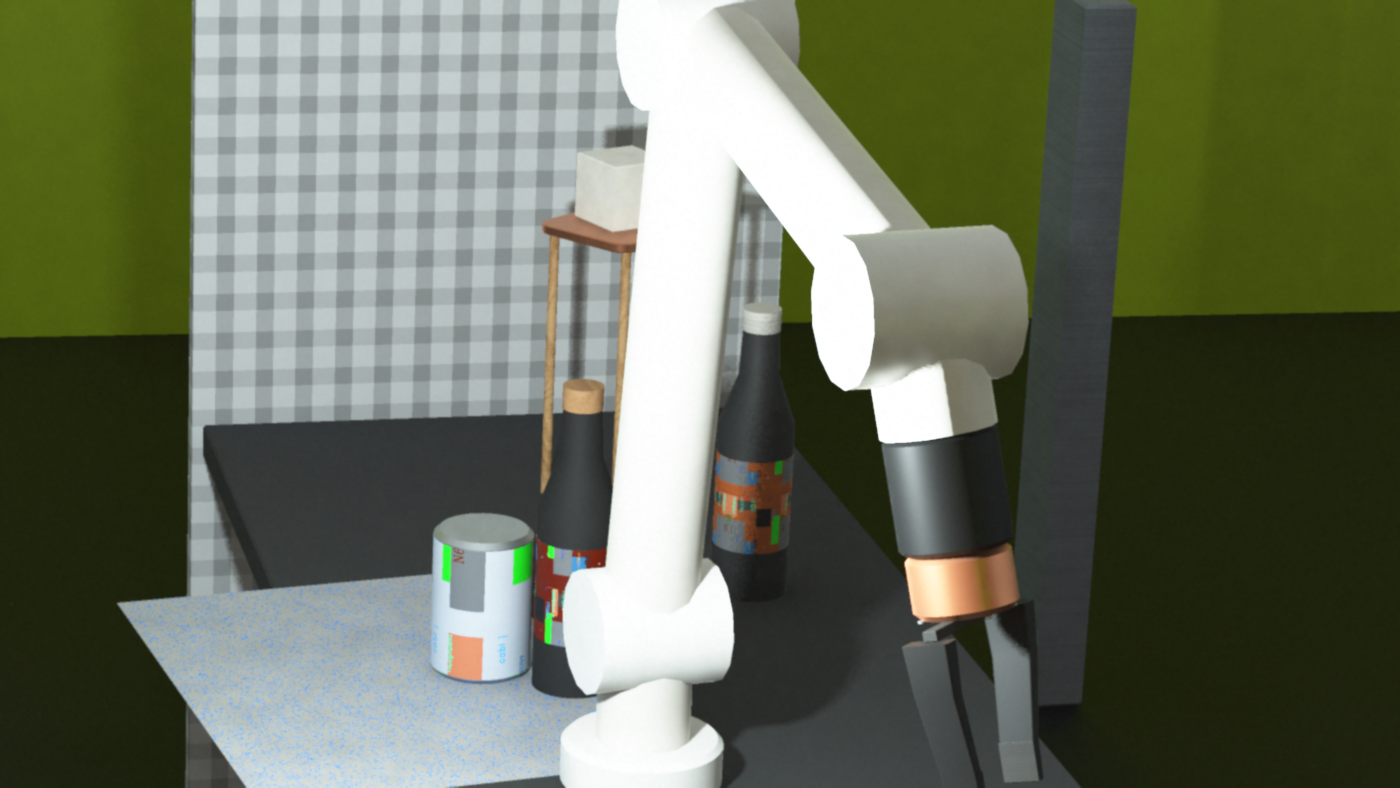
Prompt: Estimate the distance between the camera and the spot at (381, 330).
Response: 356 centimetres.

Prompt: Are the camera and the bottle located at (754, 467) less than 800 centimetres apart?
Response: Yes.

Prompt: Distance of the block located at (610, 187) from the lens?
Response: 332 centimetres.

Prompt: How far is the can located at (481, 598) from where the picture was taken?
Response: 298 centimetres.

